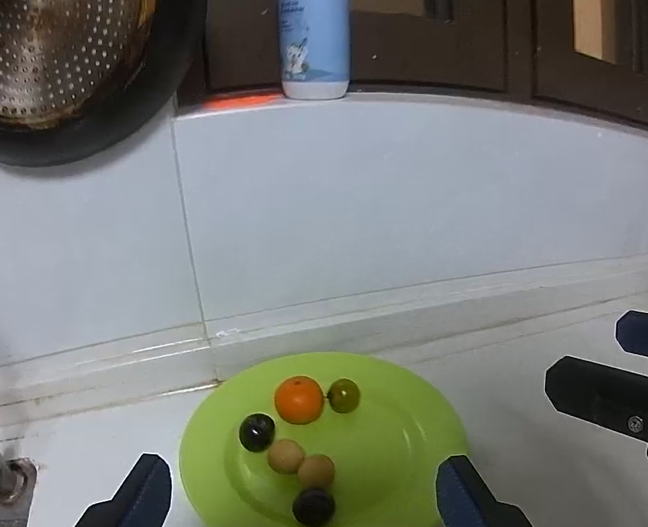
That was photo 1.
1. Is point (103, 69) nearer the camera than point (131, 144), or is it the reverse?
Point (103, 69)
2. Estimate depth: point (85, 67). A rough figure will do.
241 millimeters
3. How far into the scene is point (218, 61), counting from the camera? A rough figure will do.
367 millimeters
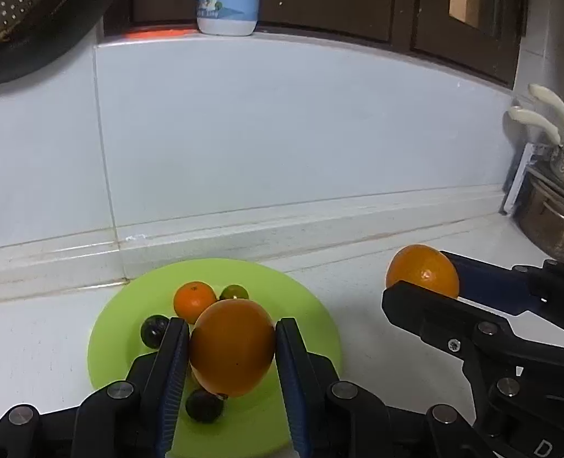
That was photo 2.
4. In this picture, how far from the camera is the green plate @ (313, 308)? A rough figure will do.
321 millimeters
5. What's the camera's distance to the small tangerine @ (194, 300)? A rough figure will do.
290 millimeters
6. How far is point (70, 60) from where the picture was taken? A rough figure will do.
216 millimeters
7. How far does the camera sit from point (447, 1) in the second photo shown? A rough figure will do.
401 millimeters
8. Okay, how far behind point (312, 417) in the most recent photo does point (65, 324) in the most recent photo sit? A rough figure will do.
205 millimeters
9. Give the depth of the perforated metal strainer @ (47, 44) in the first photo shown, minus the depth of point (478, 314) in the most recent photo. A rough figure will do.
126 millimeters
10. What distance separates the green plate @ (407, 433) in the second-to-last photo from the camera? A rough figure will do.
323 millimeters
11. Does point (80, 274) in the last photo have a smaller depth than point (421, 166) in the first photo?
Yep
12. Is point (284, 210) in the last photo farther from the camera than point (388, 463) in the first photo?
Yep
